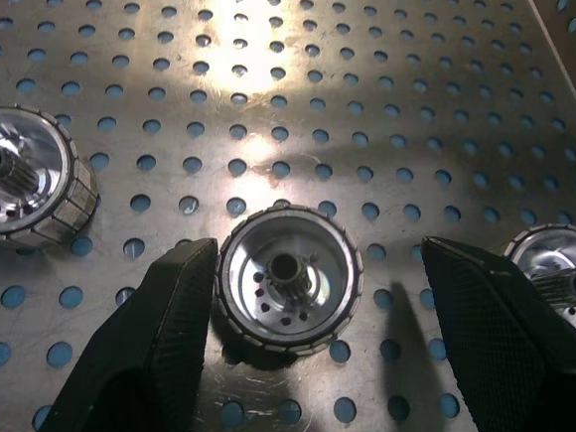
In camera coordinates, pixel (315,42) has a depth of 0.16m.
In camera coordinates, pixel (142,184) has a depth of 0.12m.
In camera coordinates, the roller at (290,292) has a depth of 0.10m.
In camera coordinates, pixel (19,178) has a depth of 0.09m.
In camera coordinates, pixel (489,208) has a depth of 0.14m.
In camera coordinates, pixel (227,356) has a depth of 0.10m.
